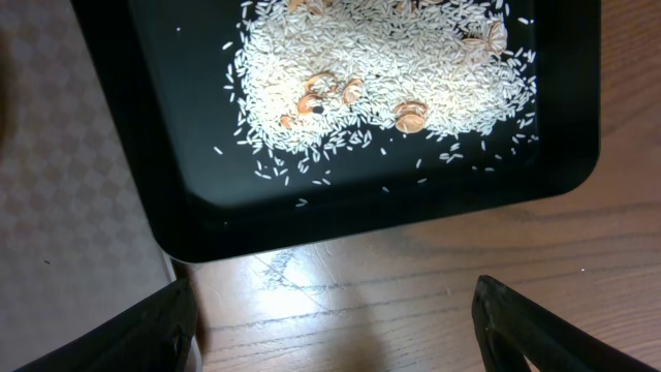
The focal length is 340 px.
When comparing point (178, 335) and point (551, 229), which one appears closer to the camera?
point (178, 335)

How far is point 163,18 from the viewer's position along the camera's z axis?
0.208 metres

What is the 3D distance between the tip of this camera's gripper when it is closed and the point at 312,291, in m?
0.174

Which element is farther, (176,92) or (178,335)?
(176,92)

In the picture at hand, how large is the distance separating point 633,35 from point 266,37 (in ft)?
0.786

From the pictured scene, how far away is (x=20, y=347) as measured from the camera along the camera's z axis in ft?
0.866

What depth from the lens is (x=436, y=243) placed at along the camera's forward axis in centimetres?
25.3

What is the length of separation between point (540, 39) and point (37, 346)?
1.416 feet

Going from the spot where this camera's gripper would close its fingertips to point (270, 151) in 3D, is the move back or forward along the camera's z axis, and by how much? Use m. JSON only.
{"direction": "forward", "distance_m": 0.135}

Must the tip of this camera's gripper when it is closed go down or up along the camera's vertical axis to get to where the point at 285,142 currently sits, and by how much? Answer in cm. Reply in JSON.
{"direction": "up", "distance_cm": 6.3}

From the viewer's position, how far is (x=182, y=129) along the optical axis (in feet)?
0.738

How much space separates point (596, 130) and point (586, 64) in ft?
0.126

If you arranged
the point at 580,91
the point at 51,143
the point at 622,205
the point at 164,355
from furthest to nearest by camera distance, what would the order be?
1. the point at 622,205
2. the point at 51,143
3. the point at 580,91
4. the point at 164,355

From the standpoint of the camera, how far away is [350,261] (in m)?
0.255

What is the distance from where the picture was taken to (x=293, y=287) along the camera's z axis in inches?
10.23

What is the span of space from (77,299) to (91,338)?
24.9 centimetres

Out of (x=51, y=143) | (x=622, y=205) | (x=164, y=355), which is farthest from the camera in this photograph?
(x=622, y=205)

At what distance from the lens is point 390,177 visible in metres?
0.237

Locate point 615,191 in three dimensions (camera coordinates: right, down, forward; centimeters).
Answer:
(21.4, 0.5, 24.7)

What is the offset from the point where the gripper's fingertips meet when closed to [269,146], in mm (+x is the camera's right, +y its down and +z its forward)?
(-40, -61, 134)

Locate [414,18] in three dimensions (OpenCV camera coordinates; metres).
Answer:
(0.055, -0.104, 0.209)

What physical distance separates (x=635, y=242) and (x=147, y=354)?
33.4 centimetres

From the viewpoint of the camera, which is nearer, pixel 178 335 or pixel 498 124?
pixel 178 335

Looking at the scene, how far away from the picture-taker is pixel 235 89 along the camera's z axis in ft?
0.717

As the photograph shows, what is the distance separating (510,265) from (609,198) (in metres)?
0.087

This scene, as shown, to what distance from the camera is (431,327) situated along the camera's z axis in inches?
10.70

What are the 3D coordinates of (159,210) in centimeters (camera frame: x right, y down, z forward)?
(-10.5, 1.6, 20.9)
